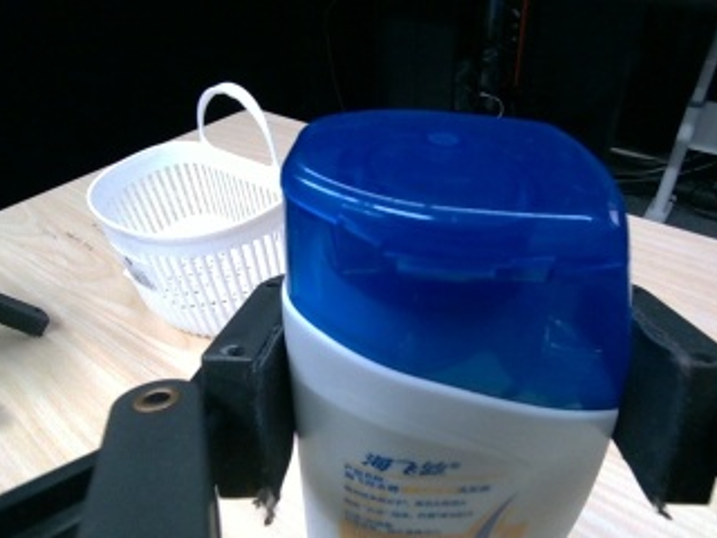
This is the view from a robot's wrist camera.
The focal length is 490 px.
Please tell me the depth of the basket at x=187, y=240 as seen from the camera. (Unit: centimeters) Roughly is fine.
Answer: Around 32 cm.
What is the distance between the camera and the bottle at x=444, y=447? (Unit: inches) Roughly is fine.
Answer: Around 3 in.
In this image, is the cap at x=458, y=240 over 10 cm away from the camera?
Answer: No.
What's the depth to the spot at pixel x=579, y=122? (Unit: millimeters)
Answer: 1508 mm, roughly.
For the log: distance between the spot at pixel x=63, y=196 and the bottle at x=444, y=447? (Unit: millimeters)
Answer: 633 mm or so.
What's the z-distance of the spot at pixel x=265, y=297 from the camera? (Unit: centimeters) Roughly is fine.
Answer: Around 9 cm.
